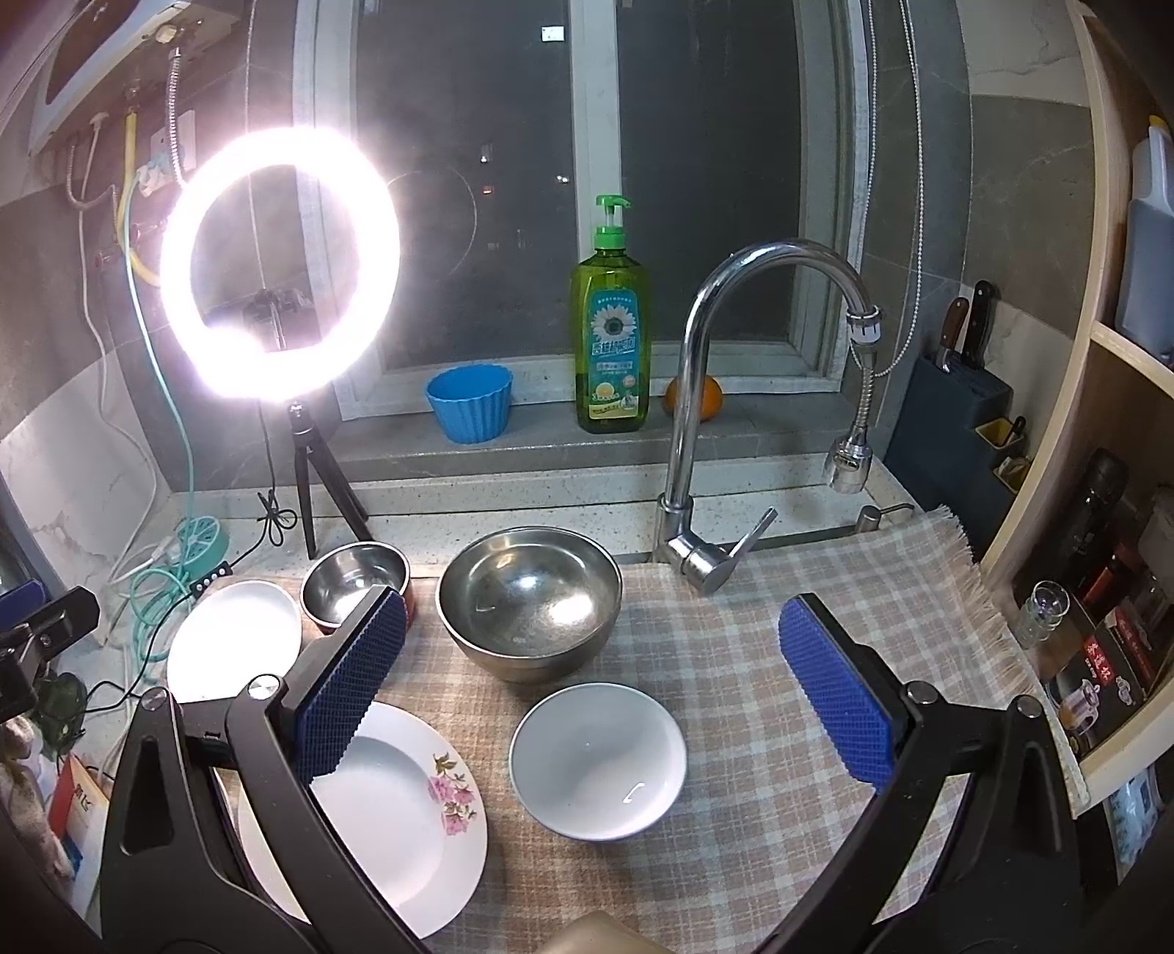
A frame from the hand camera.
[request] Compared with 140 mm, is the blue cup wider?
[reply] no
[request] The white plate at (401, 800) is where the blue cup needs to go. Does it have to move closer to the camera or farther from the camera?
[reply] closer
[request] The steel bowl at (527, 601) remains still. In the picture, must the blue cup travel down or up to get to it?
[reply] down
